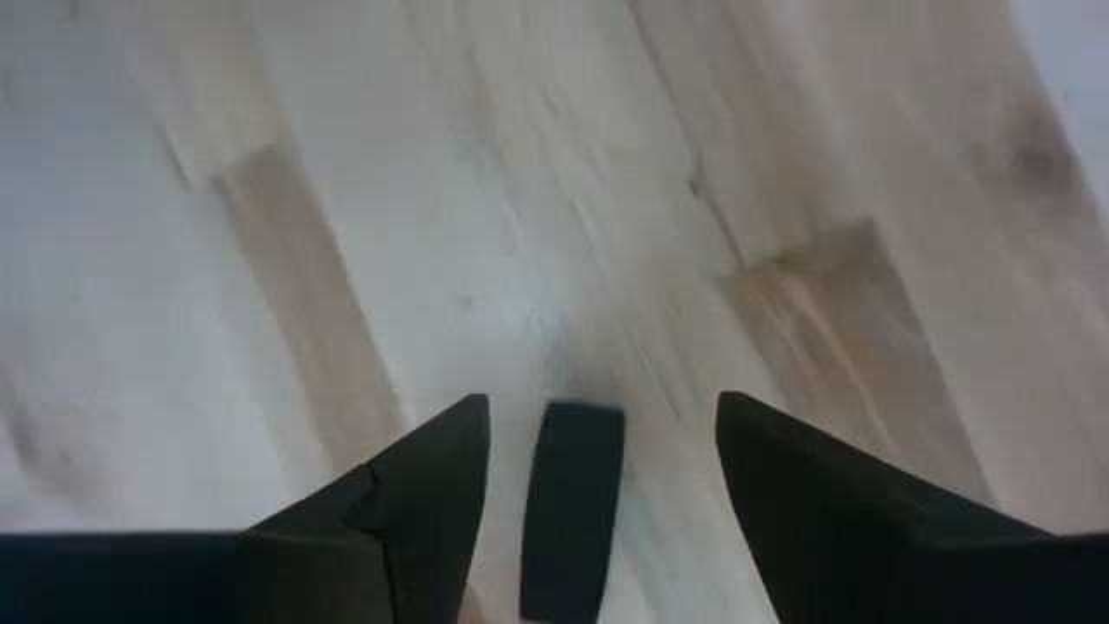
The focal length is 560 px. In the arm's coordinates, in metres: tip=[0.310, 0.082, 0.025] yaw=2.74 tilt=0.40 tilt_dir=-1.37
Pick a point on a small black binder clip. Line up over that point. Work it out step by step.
Small black binder clip: pixel (572, 505)
Where the gripper would land: (631, 387)
Gap right in the picture: about -0.013 m
Gap up in the picture: about -0.028 m
Picture right, in the arm's axes = (cos(yaw), sin(yaw)) = (cos(2.74), sin(2.74)) = (-0.920, 0.391)
Picture up, in the arm's axes = (-sin(yaw), cos(yaw)) = (-0.391, -0.920)
Move = gap right * picture right + gap up * picture up = -0.013 * (-0.920, 0.391) + (-0.028) * (-0.391, -0.920) = (0.023, 0.021) m
Target = tip + move = (0.310, 0.082) + (0.023, 0.021) = (0.333, 0.103) m
Length of the move = sqrt(0.023^2 + 0.021^2) = 0.031 m
Lined up before the move (within 0.02 m)? 0.031 >= 0.02, so no
